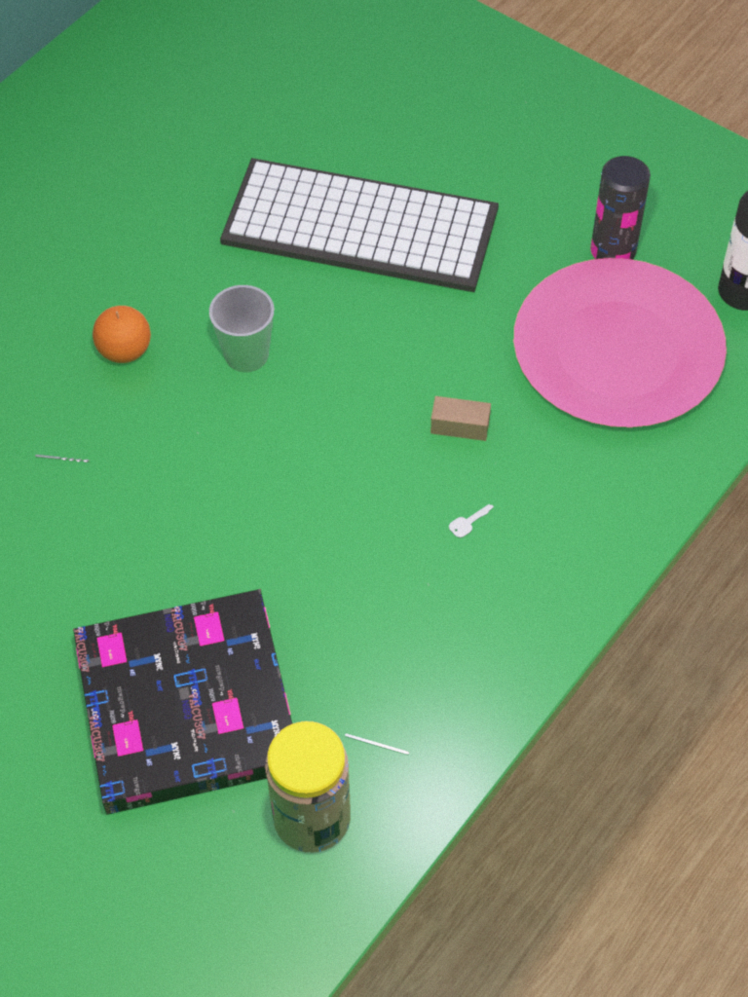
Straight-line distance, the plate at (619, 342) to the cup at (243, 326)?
Around 0.42 m.
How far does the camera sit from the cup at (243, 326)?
Around 1.93 m.
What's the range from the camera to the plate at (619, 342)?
Around 1.94 m.
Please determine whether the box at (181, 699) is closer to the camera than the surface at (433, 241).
Yes.
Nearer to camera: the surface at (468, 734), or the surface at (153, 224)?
The surface at (468, 734).
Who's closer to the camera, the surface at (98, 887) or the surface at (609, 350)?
The surface at (98, 887).
